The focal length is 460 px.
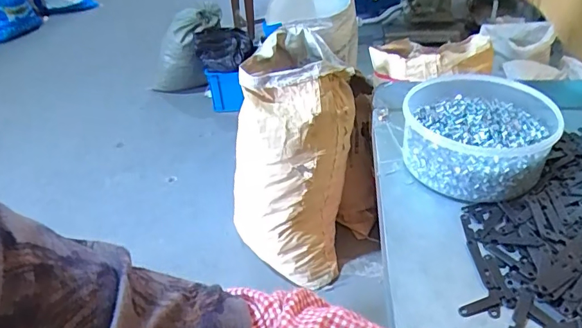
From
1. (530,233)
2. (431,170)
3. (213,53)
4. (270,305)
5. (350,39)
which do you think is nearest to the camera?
(270,305)

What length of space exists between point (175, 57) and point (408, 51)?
1241 millimetres

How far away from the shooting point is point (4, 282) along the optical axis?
0.619 ft

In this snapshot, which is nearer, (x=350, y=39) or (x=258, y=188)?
(x=258, y=188)

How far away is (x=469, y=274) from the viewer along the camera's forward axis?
38.7cm

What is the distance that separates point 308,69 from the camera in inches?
47.87

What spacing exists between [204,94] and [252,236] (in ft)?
3.61

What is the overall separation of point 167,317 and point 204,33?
6.722ft

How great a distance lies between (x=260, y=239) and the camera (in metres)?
1.40

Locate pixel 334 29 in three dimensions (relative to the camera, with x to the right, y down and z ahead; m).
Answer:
(0.140, -0.432, 1.498)

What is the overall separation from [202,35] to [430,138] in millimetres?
1857

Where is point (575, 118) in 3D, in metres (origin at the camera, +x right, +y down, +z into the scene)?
(0.341, -0.054, 0.557)

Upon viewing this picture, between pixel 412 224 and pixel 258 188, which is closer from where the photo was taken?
pixel 412 224

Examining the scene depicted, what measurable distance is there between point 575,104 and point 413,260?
0.34m

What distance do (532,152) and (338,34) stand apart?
3.845 feet

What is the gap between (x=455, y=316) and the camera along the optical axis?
0.36 metres

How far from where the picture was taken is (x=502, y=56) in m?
1.93

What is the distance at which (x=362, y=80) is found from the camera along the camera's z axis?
1577 mm

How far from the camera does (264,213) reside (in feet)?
4.39

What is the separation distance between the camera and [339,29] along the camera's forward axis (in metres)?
1.51

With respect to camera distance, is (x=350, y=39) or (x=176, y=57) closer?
(x=350, y=39)

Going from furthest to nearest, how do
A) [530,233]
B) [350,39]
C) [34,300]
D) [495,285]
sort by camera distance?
[350,39]
[530,233]
[495,285]
[34,300]

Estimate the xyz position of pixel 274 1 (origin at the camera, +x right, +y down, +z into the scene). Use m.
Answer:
(-0.061, -0.609, 1.743)
